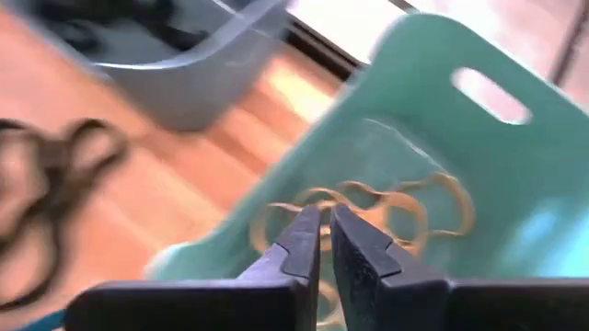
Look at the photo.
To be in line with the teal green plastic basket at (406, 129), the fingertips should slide 9.4 centimetres right.
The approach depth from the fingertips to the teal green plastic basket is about 19.4 centimetres.
